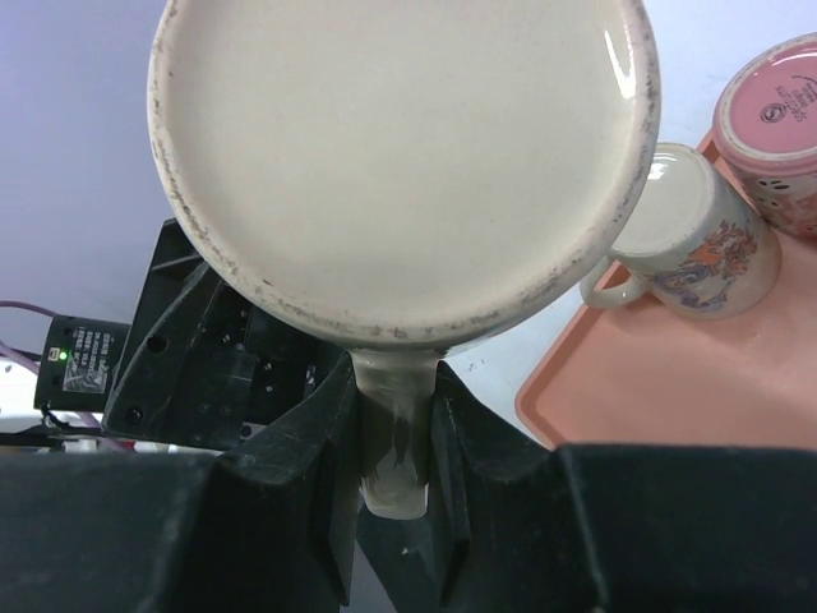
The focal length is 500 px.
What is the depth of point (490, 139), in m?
0.09
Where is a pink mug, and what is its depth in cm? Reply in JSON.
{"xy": [764, 127], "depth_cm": 28.6}
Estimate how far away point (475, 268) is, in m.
0.09
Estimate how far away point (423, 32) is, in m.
0.09
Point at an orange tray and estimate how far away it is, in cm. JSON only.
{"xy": [640, 373], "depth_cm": 41.8}
